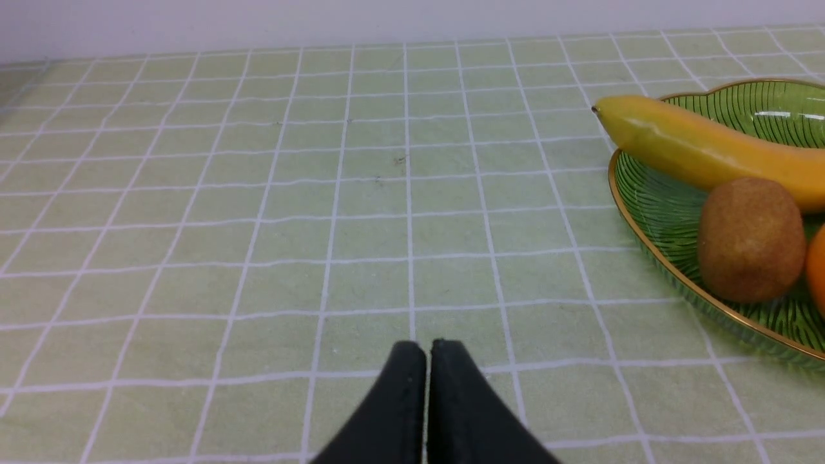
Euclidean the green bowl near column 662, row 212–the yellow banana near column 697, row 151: 45 mm
